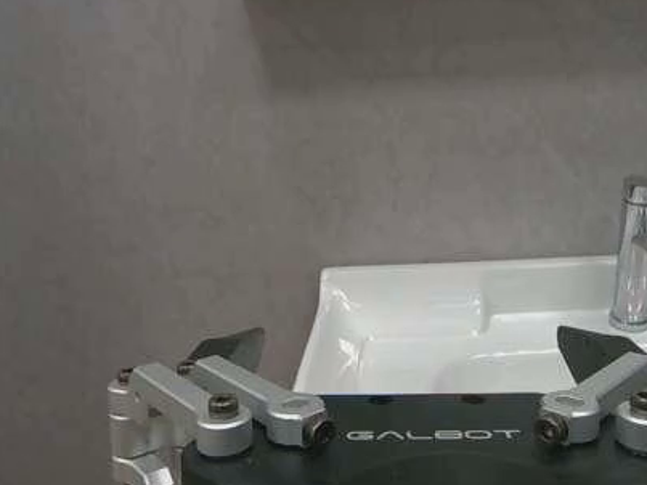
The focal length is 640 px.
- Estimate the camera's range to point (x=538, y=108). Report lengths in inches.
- That's 29.7 in.
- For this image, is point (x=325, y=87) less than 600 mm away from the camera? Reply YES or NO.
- NO
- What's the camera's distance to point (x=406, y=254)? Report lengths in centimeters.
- It's 83.6 cm away.
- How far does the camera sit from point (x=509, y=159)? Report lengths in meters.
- About 0.780 m from the camera.
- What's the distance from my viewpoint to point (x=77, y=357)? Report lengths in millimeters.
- Approximately 945 mm.
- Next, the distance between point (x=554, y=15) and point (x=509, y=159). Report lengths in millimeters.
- My estimate is 183 mm.
